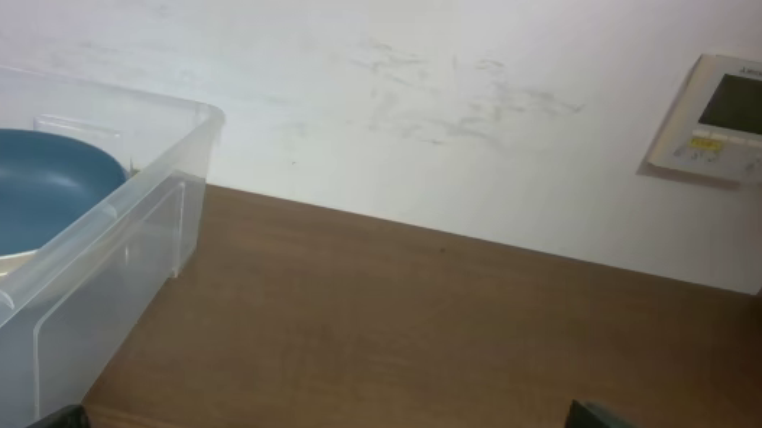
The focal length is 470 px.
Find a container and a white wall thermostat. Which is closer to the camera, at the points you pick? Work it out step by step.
Container: at (25, 346), depth ≈ 20.4 cm
White wall thermostat: at (722, 135), depth ≈ 53.4 cm
Compare the depths: 20.4 < 53.4
Answer: container
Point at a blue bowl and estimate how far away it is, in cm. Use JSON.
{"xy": [12, 181], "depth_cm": 42.7}
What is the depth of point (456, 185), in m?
0.601
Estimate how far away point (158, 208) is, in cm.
33.2
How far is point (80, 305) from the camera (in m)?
0.249
